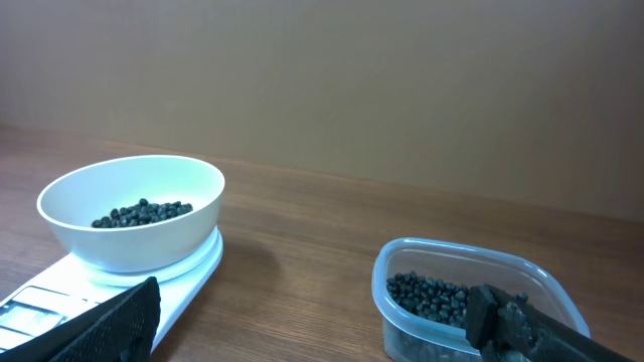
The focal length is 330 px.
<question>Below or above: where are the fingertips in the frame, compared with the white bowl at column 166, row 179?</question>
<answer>The fingertips appear below the white bowl at column 166, row 179 in the frame.</answer>
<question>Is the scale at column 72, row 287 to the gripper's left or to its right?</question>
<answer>Relative to my fingers, the scale is on my left.</answer>
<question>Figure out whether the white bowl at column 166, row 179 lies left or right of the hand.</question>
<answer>Measured against the claw, the white bowl lies left.</answer>
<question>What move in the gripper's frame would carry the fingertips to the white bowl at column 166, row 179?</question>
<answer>In the end effector's own frame, reaching the white bowl at column 166, row 179 takes a move of 0.193 m left, 0.097 m down and 0.298 m forward.</answer>
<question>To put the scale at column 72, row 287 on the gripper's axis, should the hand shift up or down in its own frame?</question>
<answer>To aim directly at the scale at column 72, row 287, the end effector must shift, in its own frame, down.</answer>
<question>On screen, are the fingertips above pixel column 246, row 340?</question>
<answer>Yes.</answer>
